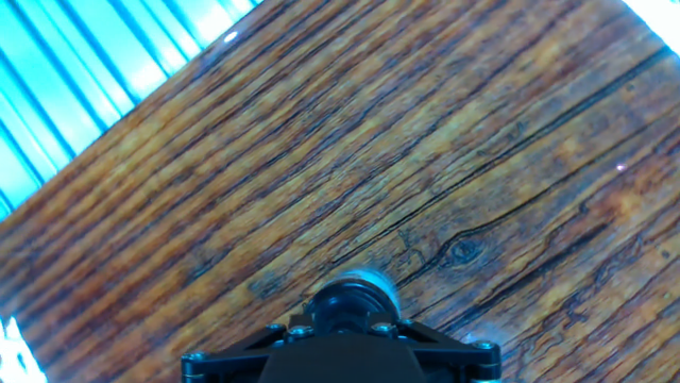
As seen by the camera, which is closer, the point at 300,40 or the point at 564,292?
the point at 564,292

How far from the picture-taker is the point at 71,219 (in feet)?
1.468

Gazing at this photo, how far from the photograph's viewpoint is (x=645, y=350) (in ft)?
1.274

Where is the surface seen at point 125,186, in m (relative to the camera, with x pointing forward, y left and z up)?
(0.442, 0.200, 0.011)

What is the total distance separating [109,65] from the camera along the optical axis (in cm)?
44.7

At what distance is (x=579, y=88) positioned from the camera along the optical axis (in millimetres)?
401

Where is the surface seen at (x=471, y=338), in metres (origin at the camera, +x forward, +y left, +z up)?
(0.404, -0.107, -0.118)

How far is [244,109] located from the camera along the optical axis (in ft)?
1.417

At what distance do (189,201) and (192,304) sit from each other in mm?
93

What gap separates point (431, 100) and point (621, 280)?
214mm

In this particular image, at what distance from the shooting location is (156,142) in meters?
0.440

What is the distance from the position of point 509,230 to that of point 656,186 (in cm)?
12.1

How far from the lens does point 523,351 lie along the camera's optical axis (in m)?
0.399

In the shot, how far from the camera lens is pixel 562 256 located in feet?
1.306

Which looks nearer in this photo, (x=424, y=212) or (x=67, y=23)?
(x=424, y=212)

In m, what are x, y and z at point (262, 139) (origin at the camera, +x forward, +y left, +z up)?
(0.429, 0.073, 0.052)

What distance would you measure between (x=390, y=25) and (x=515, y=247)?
8.60 inches

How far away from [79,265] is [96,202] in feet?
0.197

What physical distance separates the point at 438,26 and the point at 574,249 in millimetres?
220

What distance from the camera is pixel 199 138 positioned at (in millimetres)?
436
